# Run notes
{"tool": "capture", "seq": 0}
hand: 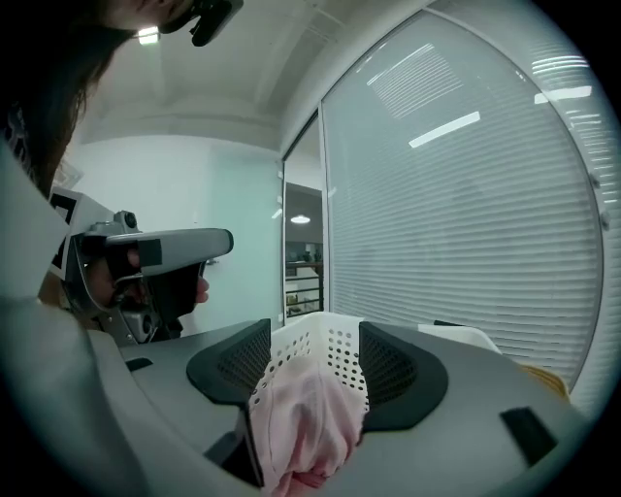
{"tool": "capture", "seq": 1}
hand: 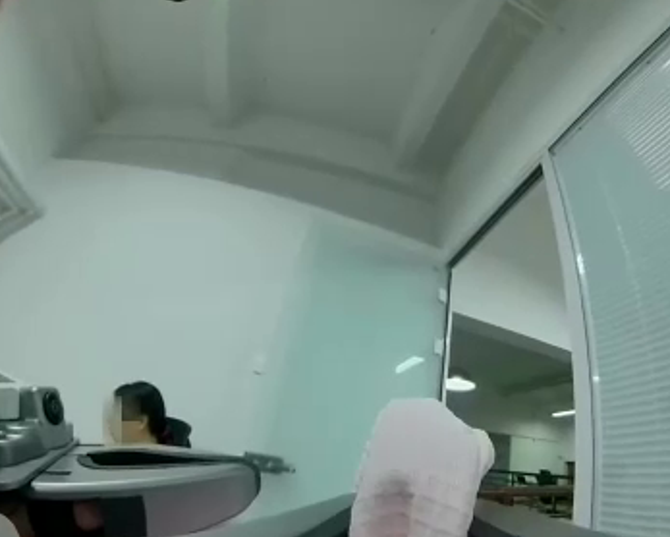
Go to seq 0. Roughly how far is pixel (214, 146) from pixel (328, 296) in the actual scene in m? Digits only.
2.06
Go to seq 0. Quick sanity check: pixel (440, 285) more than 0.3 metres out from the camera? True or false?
True.
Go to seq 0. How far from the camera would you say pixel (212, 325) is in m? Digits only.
1.28
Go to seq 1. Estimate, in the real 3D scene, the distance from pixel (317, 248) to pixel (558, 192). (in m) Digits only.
1.29
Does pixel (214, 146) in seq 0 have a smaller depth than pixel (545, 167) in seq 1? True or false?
False.
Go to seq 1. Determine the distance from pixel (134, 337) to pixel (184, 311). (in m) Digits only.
0.30
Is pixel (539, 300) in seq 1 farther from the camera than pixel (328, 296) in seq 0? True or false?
True.
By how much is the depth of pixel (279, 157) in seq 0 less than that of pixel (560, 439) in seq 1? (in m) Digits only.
0.76
